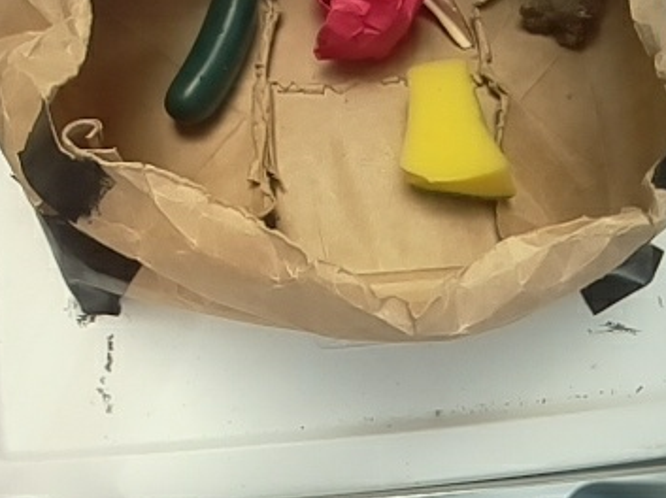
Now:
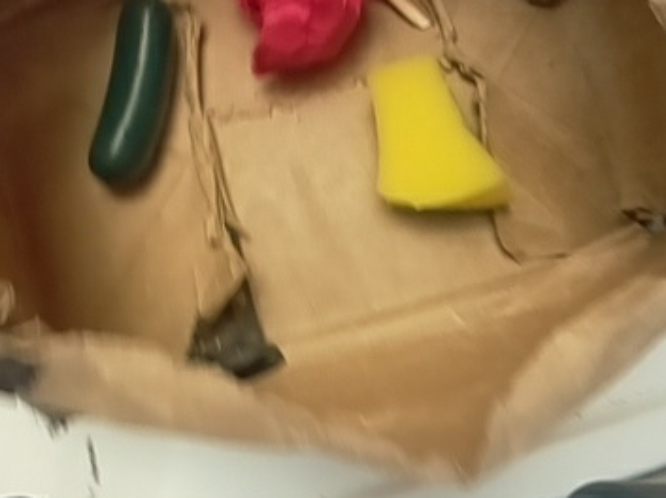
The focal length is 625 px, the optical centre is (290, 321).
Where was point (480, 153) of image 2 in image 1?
[491, 146]
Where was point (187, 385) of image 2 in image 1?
[215, 214]
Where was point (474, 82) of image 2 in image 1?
[499, 96]
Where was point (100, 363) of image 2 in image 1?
[154, 186]
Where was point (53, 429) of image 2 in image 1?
[83, 320]
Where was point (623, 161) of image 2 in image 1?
[616, 185]
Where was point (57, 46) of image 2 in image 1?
[159, 8]
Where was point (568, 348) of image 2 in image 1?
[513, 249]
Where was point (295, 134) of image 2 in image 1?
[340, 113]
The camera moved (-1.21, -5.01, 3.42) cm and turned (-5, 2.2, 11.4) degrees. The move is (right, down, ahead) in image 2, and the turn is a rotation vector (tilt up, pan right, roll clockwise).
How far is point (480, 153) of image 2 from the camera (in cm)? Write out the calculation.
Same point in image 1: (491, 146)
Lens distortion: small
Without the rotation = (491, 146) rotated by (5, -2.2, -11.4) degrees = (426, 53)
Shift in y = 53 - 153 = -100 px
Pixels from centre = 53 - 321 = -268 px
Depth = (focal length * move down - pixels from centre * move ahead) / shift = (625 * (-5.01) - (-268) * 3.42) / (-100) = (-3131.25 - (-916.56)) / (-100) = -2214.69 / (-100) = 22.1 cm
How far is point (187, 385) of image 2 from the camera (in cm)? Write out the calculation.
Same point in image 1: (215, 214)
Lens distortion: small
Without the rotation = (215, 214) rotated by (5, -2.2, -11.4) degrees = (163, 176)
Shift in y = 176 - 385 = -209 px
Pixels from centre = 176 - 321 = -145 px
Depth = (focal length * move down - pixels from centre * move ahead) / shift = (625 * (-5.01) - (-145) * 3.42) / (-209) = (-3131.25 - (-495.9)) / (-209) = -2635.35 / (-209) = 12.6 cm
